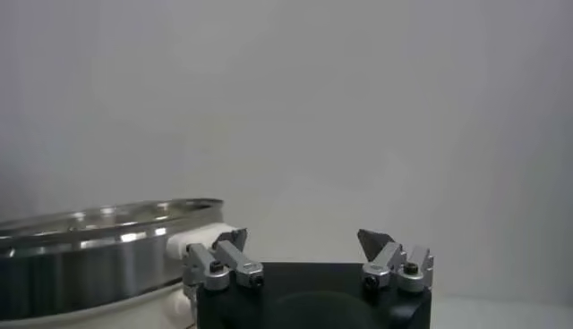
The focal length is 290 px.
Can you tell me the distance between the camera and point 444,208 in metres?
0.569

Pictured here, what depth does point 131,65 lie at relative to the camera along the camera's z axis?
0.789m

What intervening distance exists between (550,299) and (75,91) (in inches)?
49.37

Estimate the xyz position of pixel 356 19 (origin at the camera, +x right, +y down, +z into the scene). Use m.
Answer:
(0.135, -0.297, 0.590)

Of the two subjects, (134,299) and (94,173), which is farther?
(94,173)

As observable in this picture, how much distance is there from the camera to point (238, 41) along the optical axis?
2.212 ft

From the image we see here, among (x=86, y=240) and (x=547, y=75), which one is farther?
(x=547, y=75)

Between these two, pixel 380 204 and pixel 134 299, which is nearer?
pixel 134 299

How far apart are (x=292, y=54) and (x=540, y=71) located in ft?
1.485

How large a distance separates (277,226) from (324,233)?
10.7 centimetres

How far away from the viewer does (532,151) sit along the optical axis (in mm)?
516

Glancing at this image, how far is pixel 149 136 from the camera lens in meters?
0.781

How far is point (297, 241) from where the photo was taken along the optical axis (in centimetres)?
64.3

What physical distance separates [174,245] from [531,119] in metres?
0.606

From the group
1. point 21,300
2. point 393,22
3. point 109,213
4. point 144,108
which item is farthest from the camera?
point 144,108

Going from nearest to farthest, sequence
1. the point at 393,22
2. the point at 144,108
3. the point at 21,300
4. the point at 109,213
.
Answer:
the point at 21,300, the point at 109,213, the point at 393,22, the point at 144,108

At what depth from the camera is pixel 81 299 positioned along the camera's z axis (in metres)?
0.259

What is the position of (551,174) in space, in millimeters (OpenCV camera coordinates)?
(460, 16, 510)

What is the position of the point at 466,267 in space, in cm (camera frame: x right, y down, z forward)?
(34.4, 19.9, 56.8)

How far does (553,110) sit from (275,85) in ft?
1.681

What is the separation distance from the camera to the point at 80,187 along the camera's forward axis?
888mm

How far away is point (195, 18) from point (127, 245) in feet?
2.026

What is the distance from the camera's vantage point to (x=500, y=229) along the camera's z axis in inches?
21.33
